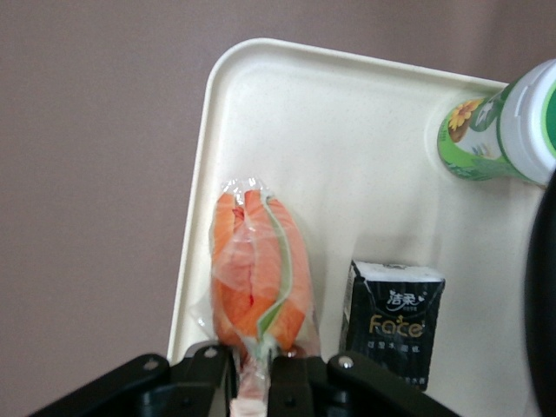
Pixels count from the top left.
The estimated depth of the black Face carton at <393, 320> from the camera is 19 cm.
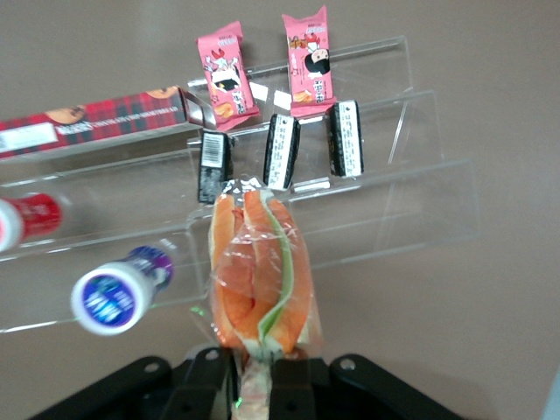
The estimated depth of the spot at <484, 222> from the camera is 49 cm.
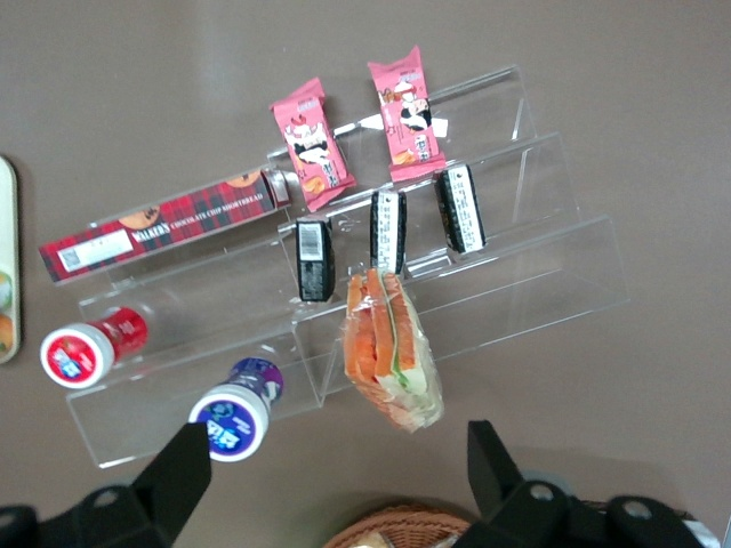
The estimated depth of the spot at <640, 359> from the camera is 54 cm.
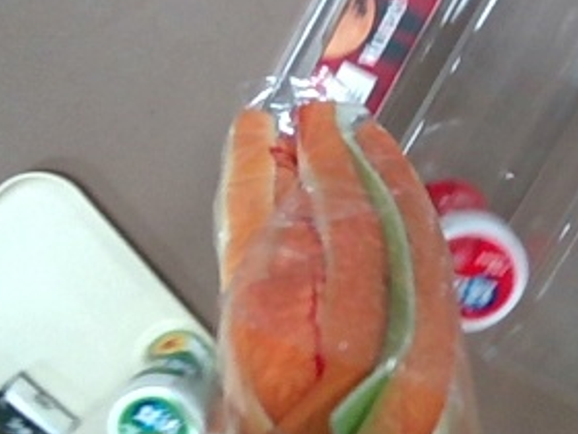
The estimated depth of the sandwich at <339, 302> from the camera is 13 cm.
